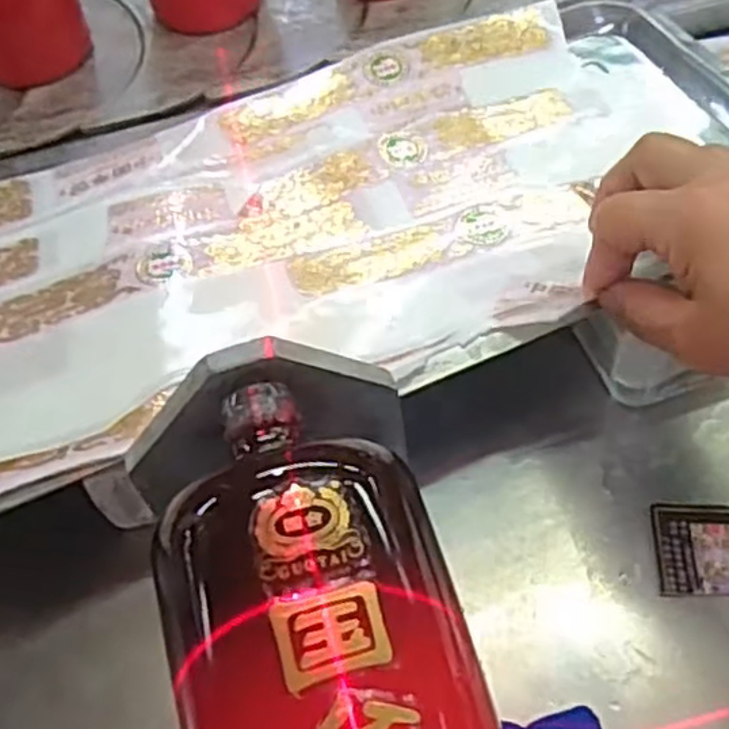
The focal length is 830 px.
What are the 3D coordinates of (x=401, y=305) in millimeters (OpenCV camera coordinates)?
(17, -27, 365)

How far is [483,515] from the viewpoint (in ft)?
1.209

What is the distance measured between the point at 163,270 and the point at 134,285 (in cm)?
1.4

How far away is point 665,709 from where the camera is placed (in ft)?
1.033

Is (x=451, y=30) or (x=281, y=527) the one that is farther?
(x=451, y=30)

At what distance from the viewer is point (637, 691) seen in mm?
319

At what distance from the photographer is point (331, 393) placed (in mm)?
289

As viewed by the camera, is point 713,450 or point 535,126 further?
point 535,126

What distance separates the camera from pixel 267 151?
42.8 centimetres

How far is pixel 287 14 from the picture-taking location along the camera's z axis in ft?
1.797

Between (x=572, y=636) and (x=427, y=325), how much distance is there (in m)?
0.138

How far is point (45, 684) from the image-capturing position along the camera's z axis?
13.57 inches

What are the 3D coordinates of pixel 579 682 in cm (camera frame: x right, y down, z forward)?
(8.3, 12.1, 32.3)

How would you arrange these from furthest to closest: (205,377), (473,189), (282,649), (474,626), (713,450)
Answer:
(473,189)
(713,450)
(474,626)
(205,377)
(282,649)

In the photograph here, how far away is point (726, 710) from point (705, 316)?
0.153 meters

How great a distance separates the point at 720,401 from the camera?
0.390 m

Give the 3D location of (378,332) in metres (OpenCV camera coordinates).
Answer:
(0.006, -0.014, 0.352)

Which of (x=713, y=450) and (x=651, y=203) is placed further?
(x=713, y=450)

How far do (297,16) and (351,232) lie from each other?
0.753ft

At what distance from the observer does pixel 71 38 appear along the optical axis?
1.709 feet

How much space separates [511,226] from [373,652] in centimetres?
23.9

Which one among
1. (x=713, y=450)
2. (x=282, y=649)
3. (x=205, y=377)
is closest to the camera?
(x=282, y=649)

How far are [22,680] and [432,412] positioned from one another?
206 millimetres
